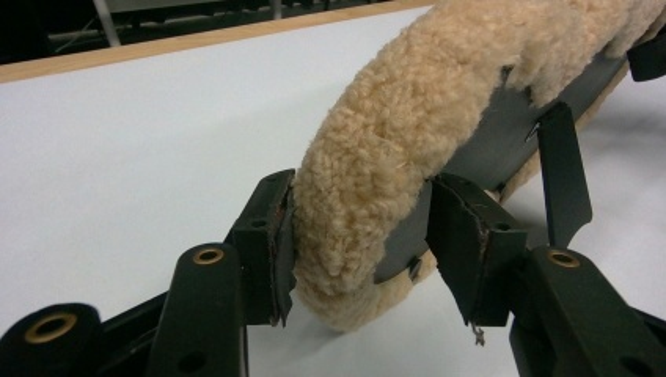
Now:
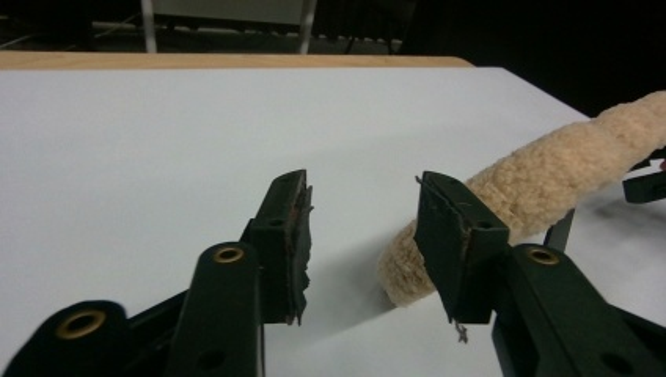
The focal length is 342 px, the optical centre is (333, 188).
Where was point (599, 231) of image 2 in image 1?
[625, 173]
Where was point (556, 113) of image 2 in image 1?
hidden
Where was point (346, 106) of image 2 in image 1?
[298, 74]
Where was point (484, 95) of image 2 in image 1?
hidden
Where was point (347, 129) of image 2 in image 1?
[299, 103]
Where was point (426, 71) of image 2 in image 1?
[396, 16]
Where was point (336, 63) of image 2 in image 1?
[289, 26]
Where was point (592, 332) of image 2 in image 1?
on the gripper
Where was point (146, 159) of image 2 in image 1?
[34, 191]
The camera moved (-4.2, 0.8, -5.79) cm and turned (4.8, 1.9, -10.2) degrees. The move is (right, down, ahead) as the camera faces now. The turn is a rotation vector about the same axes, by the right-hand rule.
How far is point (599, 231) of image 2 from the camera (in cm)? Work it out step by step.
Match in image 1: (625, 173)
Lens distortion: small
Corrected for the turn = (625, 173) rotated by (-4.8, -1.9, 10.2) degrees = (603, 251)
Parallax in y = 251 - 231 = 20 px
Pixels from centre = 251 - 188 = 63 px
Depth = (focal length * move down - pixels from centre * move ahead) / parallax = (342 * 0.8 - 63 * (-5.79)) / 20 = (273.6 - (-364.77)) / 20 = 638.37 / 20 = 31.9 cm
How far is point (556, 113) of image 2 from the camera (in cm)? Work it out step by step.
Match in image 1: hidden, so can't triangulate
Depth by eye ~ 55.6 cm
